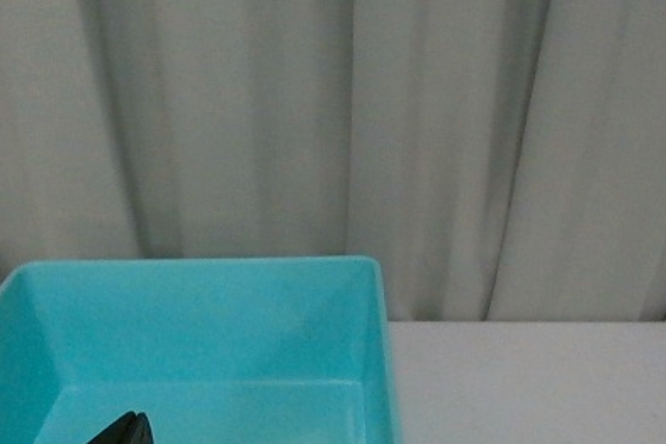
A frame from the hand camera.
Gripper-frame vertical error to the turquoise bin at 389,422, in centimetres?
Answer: 15.1 cm down
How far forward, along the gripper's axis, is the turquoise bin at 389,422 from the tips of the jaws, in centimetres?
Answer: 16.5 cm
